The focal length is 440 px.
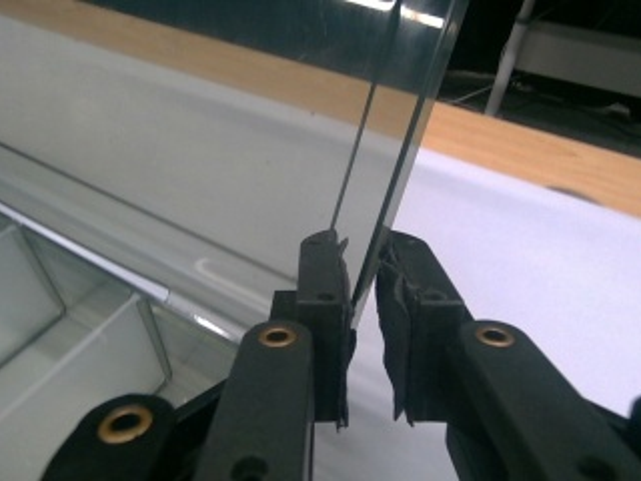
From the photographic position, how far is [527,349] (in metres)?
0.07

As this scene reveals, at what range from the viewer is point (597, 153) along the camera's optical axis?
28.4cm

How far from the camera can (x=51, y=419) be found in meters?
0.10

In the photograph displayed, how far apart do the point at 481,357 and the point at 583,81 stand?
1.57m

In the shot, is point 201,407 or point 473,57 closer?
point 201,407

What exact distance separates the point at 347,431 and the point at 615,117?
77.99 inches

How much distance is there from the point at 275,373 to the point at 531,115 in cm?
184.7

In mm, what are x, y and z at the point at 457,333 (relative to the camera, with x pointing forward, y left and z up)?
(71, -22, -15)

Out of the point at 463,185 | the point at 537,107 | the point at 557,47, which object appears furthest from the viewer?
the point at 537,107

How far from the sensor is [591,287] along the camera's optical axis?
17.6 cm

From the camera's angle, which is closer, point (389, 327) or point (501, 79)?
point (389, 327)

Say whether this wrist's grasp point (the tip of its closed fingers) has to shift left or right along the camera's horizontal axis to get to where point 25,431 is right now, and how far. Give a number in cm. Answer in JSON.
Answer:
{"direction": "left", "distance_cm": 7.3}

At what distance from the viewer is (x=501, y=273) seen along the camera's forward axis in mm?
179

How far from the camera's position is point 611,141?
5.046ft

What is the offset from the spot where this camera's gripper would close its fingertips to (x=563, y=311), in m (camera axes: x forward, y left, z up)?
(0.054, -0.084, -0.021)

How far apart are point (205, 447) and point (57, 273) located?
11.2cm

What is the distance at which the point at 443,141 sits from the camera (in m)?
0.29

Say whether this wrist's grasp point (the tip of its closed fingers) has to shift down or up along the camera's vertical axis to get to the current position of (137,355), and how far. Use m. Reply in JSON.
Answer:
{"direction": "down", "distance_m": 0.025}

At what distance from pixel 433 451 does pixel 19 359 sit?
134mm

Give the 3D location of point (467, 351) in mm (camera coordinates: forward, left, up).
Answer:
(66, -22, -17)

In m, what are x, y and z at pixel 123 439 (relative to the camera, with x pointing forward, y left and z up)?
(0.053, 0.024, -0.024)

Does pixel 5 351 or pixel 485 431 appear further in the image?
pixel 5 351

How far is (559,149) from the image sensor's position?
0.938 feet

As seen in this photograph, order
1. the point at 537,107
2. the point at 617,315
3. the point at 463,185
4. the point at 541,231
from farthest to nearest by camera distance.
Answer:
the point at 537,107
the point at 463,185
the point at 541,231
the point at 617,315

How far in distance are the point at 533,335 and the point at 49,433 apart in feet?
0.50

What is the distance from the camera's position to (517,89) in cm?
173.2

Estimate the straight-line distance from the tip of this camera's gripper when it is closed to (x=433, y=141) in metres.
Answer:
0.20
